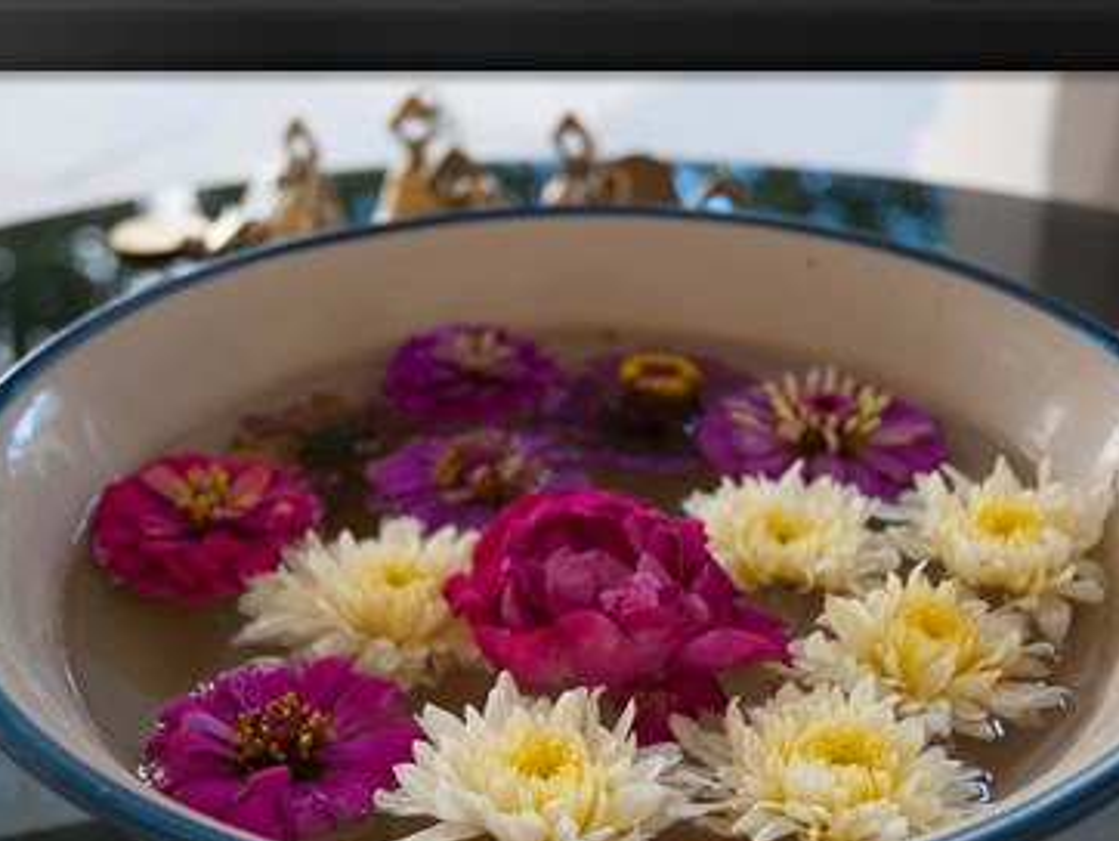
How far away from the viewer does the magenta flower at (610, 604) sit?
0.790 m.
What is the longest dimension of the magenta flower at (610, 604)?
0.089 m.
